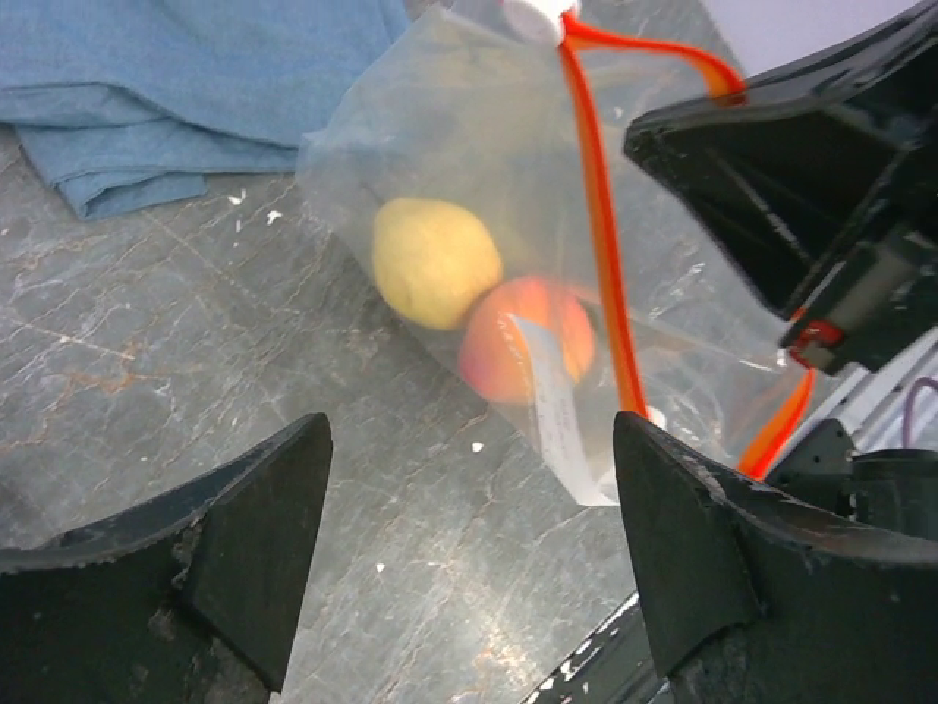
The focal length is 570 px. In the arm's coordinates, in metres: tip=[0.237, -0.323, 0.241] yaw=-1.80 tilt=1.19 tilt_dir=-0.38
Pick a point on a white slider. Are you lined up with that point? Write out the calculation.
White slider: pixel (535, 21)
Going straight down, the gripper lands at: (339, 477)
Offset right in the image ≈ -0.001 m
Offset up in the image ≈ 0.087 m
Image right, in the arm's axes = (cos(yaw), sin(yaw)) = (cos(-1.80), sin(-1.80)) = (-0.227, -0.974)
Image up, in the arm's axes = (-sin(yaw), cos(yaw)) = (0.974, -0.227)
Move = offset right × image right + offset up × image up = -0.001 × (-0.227, -0.974) + 0.087 × (0.974, -0.227) = (0.085, -0.019) m
Target = tip + move = (0.237, -0.323) + (0.085, -0.019) = (0.322, -0.342) m
Length of the move = √(0.085² + (-0.019)²) = 0.087 m
Lined up (within 0.02 m)? 0.087 ≥ 0.02, so no
